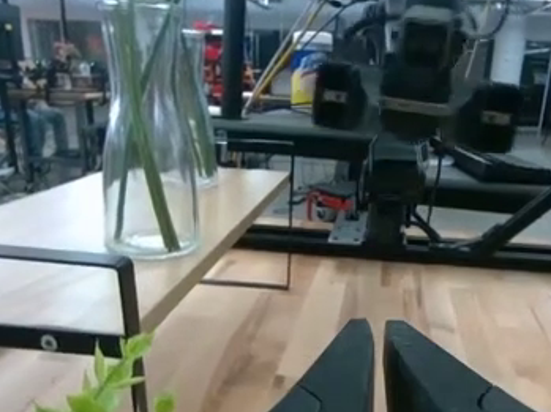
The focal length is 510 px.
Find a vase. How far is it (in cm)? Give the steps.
Position in the image: (150, 201)
Edges: (143, 3), (152, 258)
Size in the image = √((152 - 143)² + (258 - 3)²) = 255 px
Real size ≈ 15.5 cm
Depth = focal length · real size / size in the image = 510 · 15.5 / 255 = 31.0 cm
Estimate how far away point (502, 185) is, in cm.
106.9
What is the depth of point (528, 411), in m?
0.07
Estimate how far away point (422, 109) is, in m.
0.48
